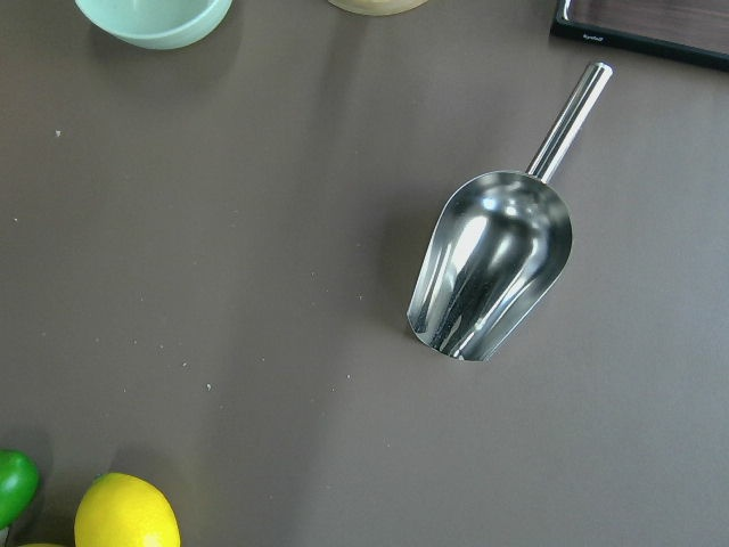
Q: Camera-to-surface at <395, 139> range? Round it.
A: Close to 17 inches.
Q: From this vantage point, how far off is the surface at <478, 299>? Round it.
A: Roughly 16 inches.
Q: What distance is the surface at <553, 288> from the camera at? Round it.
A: About 17 inches.
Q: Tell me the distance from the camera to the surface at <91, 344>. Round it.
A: Maybe 17 inches.
